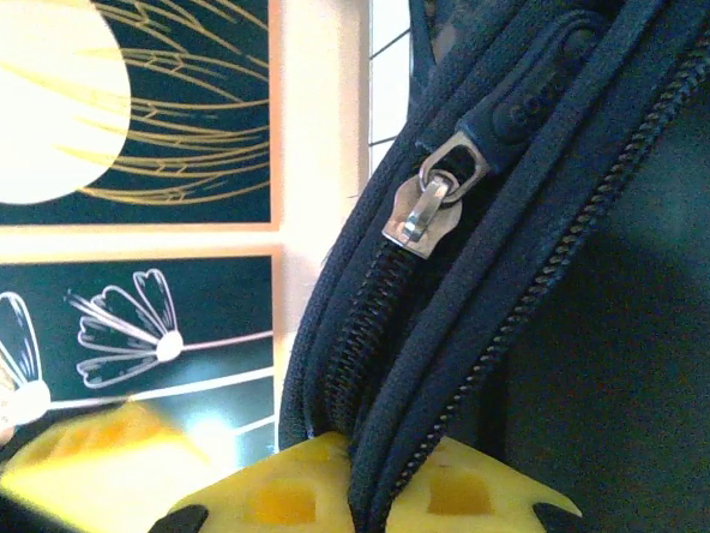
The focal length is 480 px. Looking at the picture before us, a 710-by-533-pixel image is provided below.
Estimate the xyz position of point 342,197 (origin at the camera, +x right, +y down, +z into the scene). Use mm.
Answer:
(-17, -94, 652)

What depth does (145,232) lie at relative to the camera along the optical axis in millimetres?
577

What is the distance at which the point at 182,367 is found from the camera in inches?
24.24

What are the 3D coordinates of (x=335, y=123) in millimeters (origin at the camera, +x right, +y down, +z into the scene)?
(-26, -190, 633)

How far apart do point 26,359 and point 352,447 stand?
615 mm

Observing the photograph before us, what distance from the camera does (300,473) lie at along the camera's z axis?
71 mm

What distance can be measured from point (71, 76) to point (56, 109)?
4.1 cm

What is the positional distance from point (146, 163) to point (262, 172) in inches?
5.40

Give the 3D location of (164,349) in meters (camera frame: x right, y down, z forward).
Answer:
(-0.244, 0.107, 0.605)

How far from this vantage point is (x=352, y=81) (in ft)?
2.069

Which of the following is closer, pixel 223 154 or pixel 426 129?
pixel 426 129

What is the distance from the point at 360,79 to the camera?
631mm

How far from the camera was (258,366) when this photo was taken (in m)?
0.651

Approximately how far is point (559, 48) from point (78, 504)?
0.169 metres

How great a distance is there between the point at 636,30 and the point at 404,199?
0.039 m

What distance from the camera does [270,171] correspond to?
61.6 cm

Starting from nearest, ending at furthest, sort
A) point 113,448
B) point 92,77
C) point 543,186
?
point 543,186
point 113,448
point 92,77

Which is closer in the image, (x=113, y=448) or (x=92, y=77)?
(x=113, y=448)

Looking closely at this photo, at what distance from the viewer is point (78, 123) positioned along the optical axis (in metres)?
0.537

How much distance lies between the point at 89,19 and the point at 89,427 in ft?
1.782

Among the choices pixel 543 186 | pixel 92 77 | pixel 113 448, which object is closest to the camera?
pixel 543 186

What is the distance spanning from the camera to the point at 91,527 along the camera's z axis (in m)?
0.145

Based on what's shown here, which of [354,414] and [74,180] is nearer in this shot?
[354,414]
